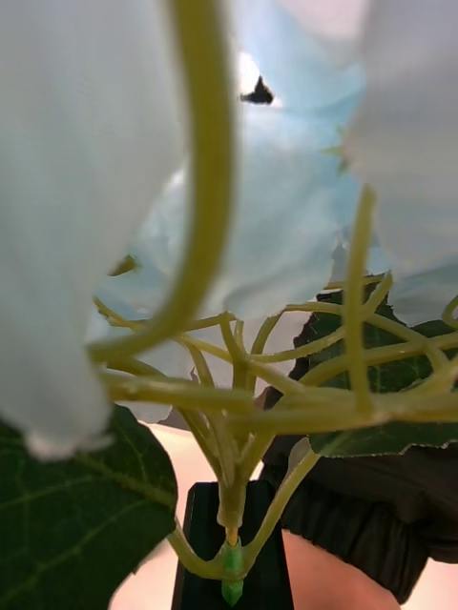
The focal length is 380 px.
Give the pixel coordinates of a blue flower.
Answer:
(286, 220)

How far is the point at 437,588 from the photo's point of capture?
0.339m

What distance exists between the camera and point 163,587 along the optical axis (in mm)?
365

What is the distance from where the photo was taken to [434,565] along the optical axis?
1.154 ft
